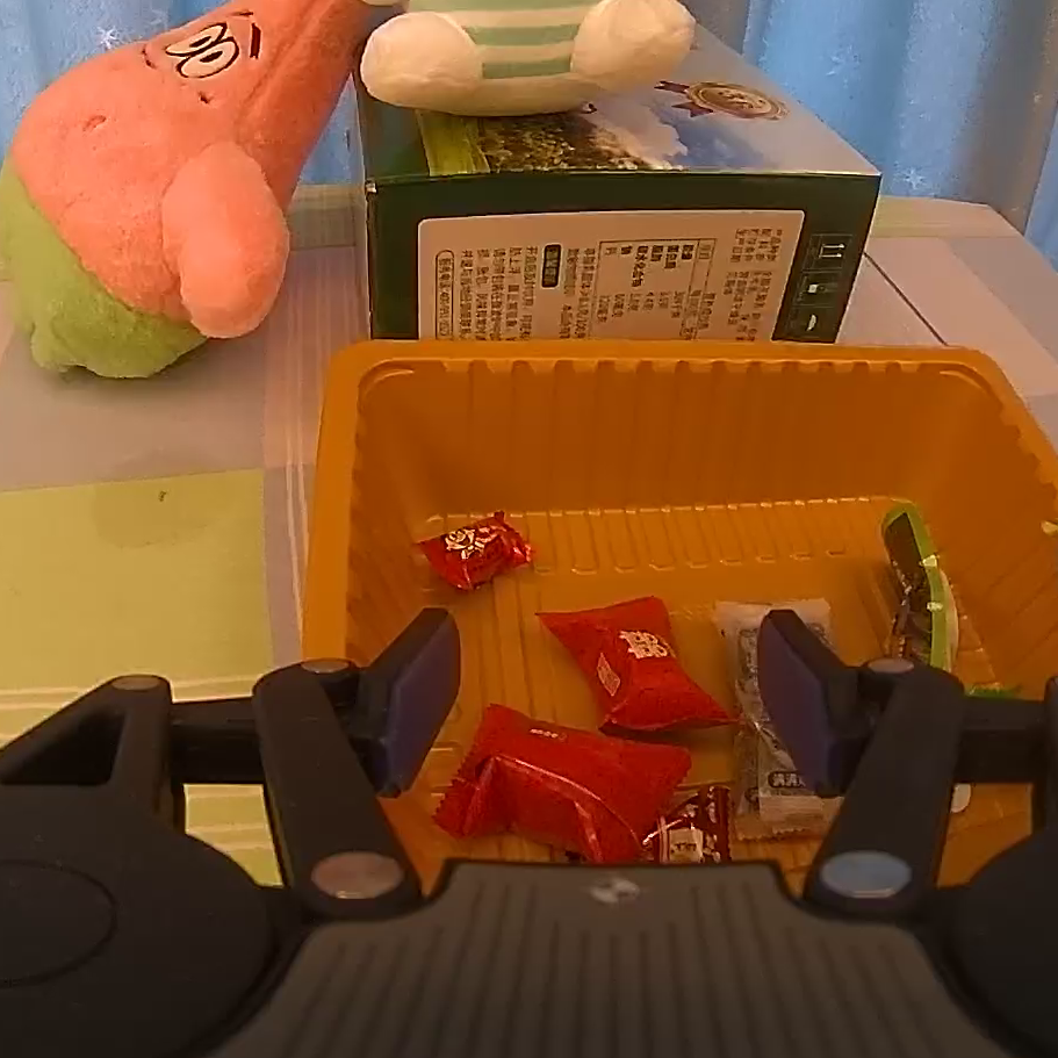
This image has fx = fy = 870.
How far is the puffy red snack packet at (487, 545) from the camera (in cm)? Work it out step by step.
Actual span ≈ 3.3 cm
Edges: (434, 570), (517, 532)
Span in the image = √((517 - 434)² + (570 - 532)²) = 91 px
Distance from the camera = focal length · actual span / span in the image = 870 · 3.3 / 91 = 31.5 cm
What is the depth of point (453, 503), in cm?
32.7
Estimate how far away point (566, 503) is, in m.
0.337
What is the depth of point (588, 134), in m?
0.313
